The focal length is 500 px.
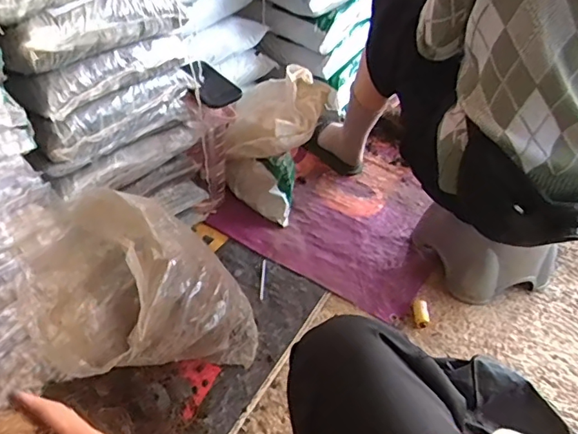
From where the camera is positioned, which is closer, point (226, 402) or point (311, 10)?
point (226, 402)

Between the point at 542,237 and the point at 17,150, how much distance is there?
78.1cm

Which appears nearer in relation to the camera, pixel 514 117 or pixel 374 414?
pixel 374 414

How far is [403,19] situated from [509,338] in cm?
64.1

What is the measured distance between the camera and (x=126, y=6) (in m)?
0.747

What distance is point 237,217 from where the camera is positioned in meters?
1.155

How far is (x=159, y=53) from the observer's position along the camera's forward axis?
83.7 centimetres

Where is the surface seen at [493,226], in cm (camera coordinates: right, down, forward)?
(34.1, 1.6, 83.4)

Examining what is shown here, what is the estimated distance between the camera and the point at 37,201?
725 mm

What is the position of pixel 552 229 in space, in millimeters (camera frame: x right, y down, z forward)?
(414, 20, 785)

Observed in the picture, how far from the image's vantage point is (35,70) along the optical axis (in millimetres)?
657

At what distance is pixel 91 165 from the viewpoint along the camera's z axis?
813mm

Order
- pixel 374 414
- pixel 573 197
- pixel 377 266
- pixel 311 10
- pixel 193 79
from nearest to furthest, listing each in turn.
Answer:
1. pixel 374 414
2. pixel 573 197
3. pixel 193 79
4. pixel 377 266
5. pixel 311 10

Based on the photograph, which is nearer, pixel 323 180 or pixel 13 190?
pixel 13 190

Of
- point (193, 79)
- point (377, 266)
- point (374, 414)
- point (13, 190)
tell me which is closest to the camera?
point (374, 414)

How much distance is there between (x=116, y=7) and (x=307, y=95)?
1.349ft

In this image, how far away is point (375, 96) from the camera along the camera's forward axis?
1.138 m

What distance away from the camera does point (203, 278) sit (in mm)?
777

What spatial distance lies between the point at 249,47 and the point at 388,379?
982mm

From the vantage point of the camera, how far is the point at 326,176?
4.168 feet

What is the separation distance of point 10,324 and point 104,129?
1.027 feet

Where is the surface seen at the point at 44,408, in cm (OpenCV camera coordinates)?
(-15.9, 12.5, 32.8)

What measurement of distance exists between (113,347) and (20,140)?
1.198 feet
